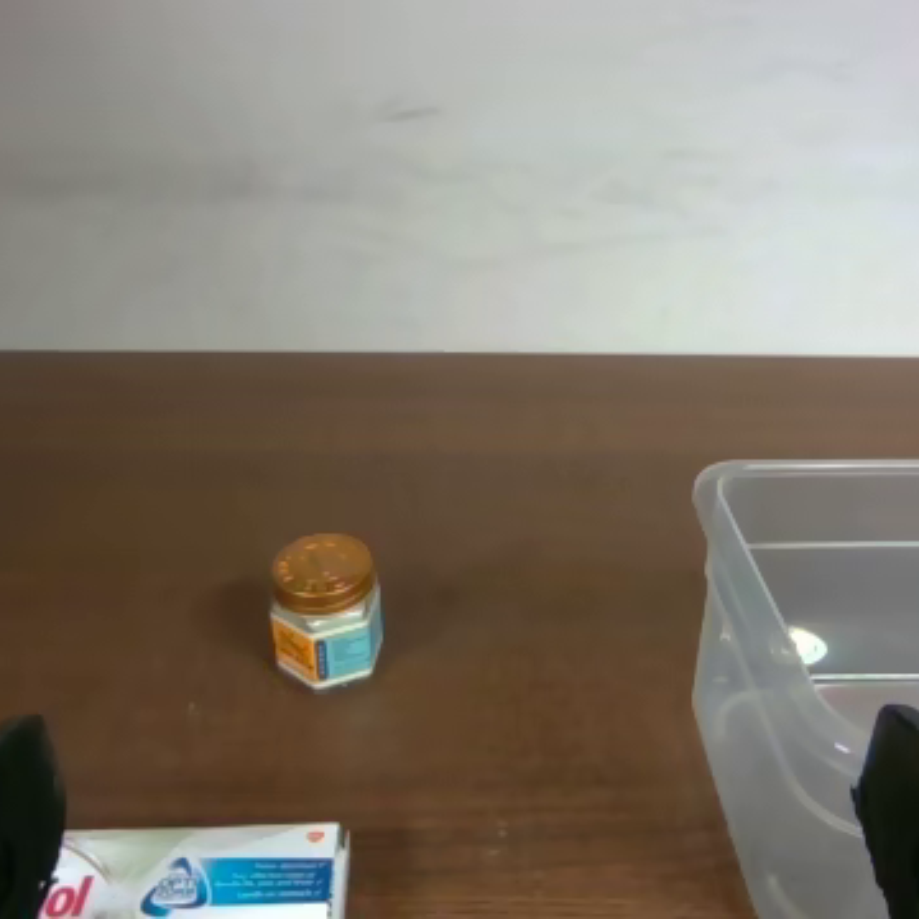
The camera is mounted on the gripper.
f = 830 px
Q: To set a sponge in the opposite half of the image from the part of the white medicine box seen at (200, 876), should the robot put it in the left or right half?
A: right
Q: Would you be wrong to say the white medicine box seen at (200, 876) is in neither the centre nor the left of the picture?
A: yes
